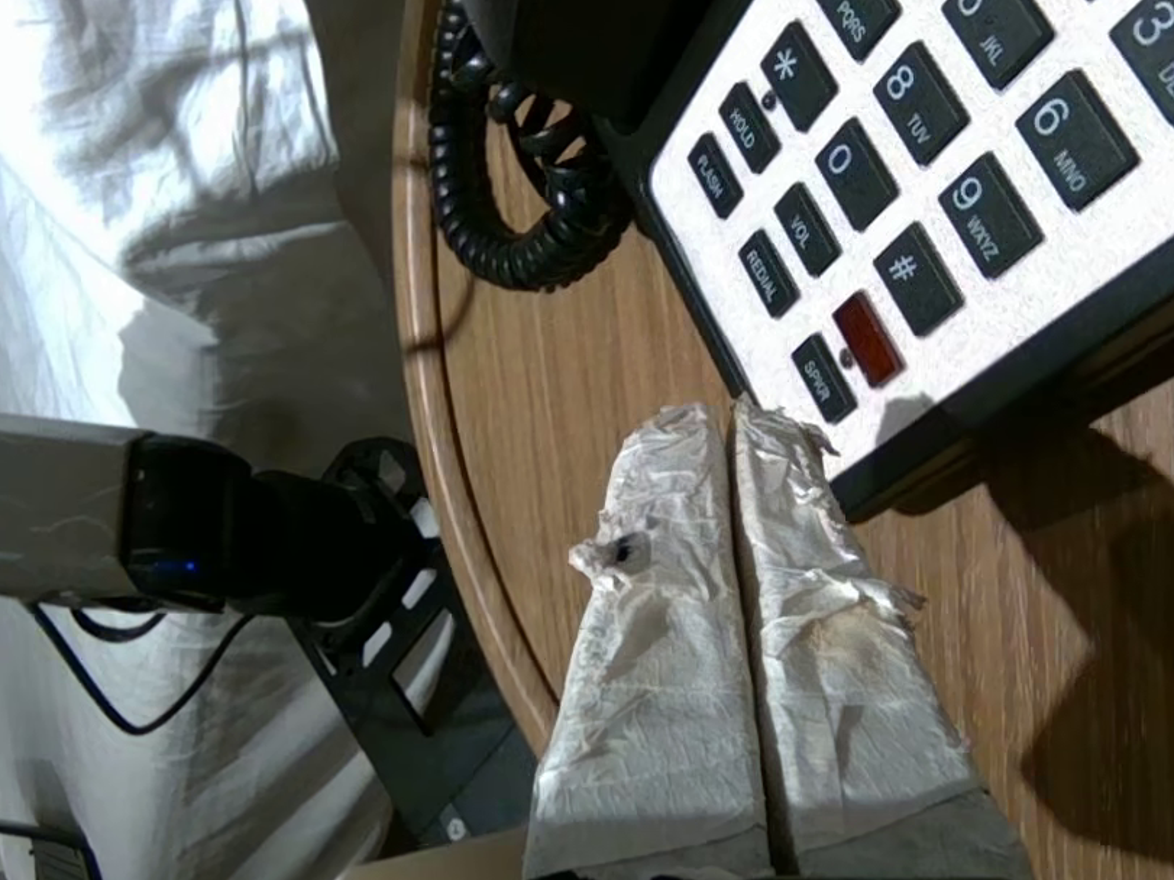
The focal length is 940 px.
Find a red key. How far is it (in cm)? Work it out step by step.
Pixel: (867, 336)
Endpoints: (845, 302), (890, 380)
Apparent span = sqrt((890 - 845)^2 + (380 - 302)^2) = 90 px
Real span ≈ 1.5 cm
Depth = focal length * real span / apparent span = 940 * 1.5 / 90 = 15.7 cm
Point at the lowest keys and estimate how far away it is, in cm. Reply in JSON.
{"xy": [769, 275], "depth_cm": 16.9}
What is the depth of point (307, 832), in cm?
94.1
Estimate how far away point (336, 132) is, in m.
0.472
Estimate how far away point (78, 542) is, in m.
0.420
